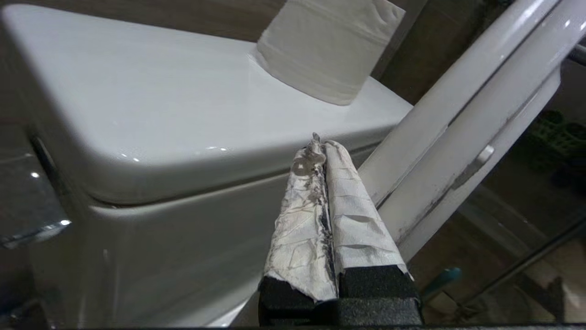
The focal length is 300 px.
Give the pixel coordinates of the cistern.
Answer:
[183,138]

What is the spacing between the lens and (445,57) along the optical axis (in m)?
0.68
